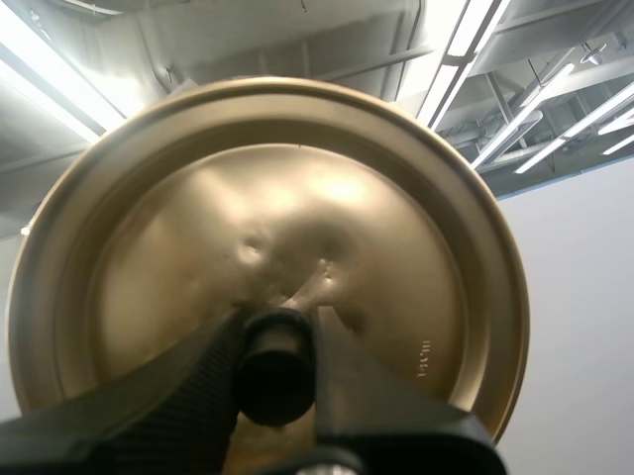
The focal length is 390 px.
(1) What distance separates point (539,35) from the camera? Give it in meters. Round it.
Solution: About 2.36 meters.
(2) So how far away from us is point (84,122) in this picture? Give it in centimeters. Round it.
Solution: About 167 centimeters.
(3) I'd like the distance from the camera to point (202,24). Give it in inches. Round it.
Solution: About 66 inches.
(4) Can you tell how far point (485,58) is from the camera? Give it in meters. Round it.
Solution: About 2.47 meters.
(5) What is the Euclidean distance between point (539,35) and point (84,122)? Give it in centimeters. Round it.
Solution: About 259 centimeters.
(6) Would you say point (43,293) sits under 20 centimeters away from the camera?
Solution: Yep.
